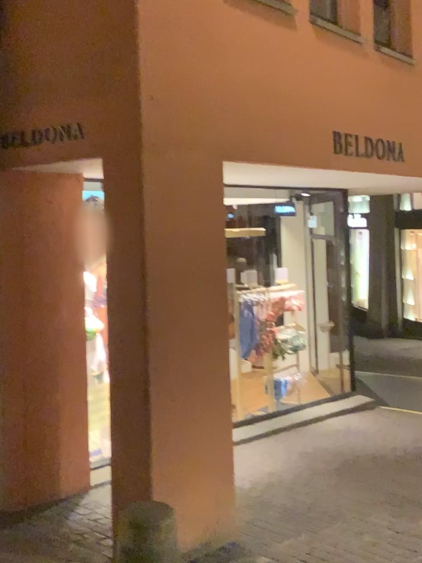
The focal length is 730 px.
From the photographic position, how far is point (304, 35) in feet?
16.0

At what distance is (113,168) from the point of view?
3.69 metres

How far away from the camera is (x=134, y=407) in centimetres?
375

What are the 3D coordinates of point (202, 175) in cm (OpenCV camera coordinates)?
(-5, -61, 416)

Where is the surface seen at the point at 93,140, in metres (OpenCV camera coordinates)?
(-0.61, -0.73, 3.71)

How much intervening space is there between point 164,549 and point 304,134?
108 inches

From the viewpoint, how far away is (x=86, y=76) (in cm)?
370

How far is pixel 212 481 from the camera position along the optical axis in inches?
166

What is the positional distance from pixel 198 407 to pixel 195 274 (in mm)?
742

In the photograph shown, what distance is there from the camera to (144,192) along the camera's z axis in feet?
12.3

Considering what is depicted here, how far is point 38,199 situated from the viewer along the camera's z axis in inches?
184

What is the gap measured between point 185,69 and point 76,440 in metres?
2.50

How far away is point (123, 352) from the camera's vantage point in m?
3.74

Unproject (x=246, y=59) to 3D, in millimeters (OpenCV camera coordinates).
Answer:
(224, -1392, 4462)

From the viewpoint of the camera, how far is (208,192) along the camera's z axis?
419 centimetres

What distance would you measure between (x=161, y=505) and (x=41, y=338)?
5.28 ft

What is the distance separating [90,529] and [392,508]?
6.28 feet
